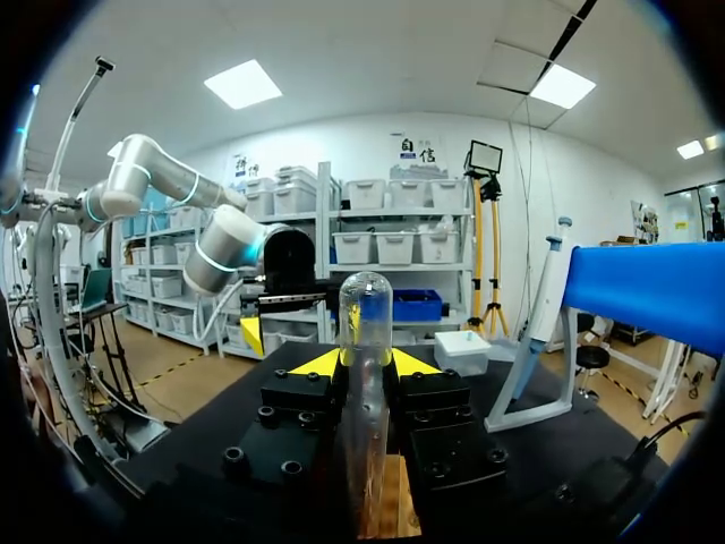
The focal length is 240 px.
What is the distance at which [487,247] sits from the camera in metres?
2.118

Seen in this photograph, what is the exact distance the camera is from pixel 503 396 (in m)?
0.256

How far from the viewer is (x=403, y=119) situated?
7.369 feet

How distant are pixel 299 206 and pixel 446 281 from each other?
5.000 feet

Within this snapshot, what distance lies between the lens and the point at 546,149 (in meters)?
2.037

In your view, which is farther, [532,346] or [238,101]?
[238,101]

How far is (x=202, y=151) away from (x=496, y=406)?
3946mm

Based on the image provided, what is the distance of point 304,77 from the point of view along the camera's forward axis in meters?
1.615

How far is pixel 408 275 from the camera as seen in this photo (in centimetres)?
228.3

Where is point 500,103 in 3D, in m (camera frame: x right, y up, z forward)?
(1.399, 1.692, 1.800)

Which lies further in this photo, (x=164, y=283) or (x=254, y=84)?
(x=164, y=283)

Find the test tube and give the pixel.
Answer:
[365, 329]

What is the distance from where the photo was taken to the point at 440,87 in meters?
1.753

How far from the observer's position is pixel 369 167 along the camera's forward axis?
2309 mm

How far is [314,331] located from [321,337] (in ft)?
0.753

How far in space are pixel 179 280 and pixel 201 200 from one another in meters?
2.744

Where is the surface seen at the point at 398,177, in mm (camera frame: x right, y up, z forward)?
(310, 873, 2273)
